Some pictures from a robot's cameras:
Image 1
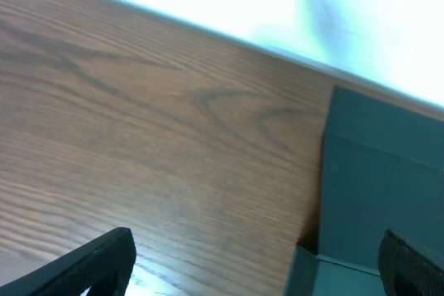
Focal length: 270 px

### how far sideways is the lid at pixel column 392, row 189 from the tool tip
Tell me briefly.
Roughly 7.4 inches right.

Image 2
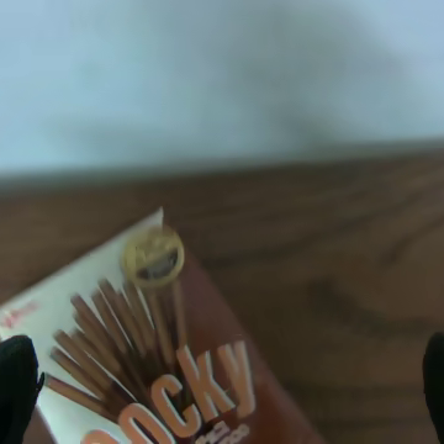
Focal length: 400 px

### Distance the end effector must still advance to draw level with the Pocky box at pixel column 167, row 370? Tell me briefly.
1.3 inches in the pointing direction.

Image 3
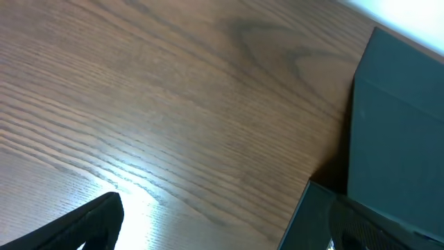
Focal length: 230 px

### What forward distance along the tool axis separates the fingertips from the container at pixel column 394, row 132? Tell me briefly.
8.0 inches ahead.

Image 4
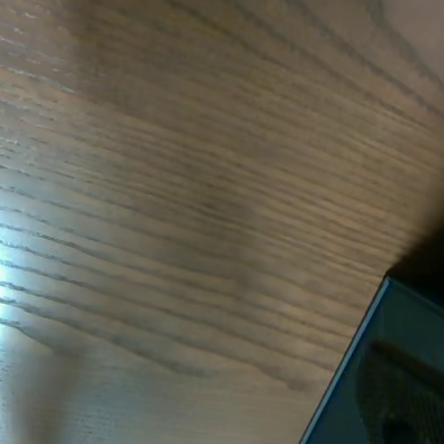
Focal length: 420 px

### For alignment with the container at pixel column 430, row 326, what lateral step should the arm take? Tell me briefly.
About 6.2 inches right.

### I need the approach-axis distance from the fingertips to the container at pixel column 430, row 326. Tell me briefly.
4.6 inches along the approach axis.

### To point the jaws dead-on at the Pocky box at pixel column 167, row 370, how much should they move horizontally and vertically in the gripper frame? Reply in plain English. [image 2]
0.8 inches left and 1.4 inches down to line up with the Pocky box at pixel column 167, row 370.

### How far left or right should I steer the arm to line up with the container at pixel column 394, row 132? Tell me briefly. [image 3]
I'd say 9.3 inches right.

